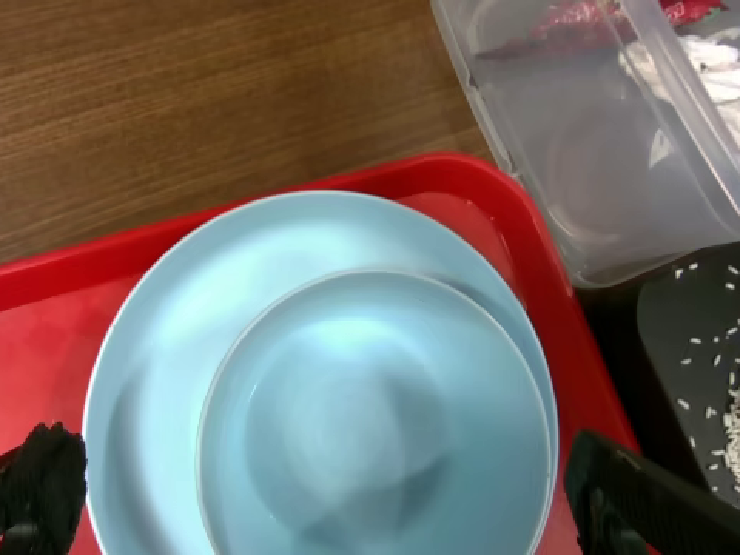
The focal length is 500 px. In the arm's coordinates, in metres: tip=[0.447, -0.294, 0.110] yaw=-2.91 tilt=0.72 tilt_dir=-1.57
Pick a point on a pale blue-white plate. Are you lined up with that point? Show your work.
Pale blue-white plate: at (375, 455)
Where the gripper would land if lowered vertically: (269, 428)
Error right in the picture ≈ 0.044 m
Error up in the picture ≈ -0.010 m
Picture right, in the arm's axes = (cos(yaw), sin(yaw)) = (cos(-2.91), sin(-2.91)) = (-0.973, -0.230)
Picture up, in the arm's axes = (-sin(yaw), cos(yaw)) = (0.230, -0.973)
Move = error right × picture right + error up × picture up = 0.044 × (-0.973, -0.230) + (-0.010) × (0.230, -0.973) = (-0.045, 0.000) m
Goal = tip + move = (0.447, -0.294) + (-0.045, 0.000) = (0.402, -0.294) m
Distance to move = √((-0.045)² + 0.000²) = 0.045 m
Lined up (within 0.02 m)? 0.045 ≥ 0.02, so no
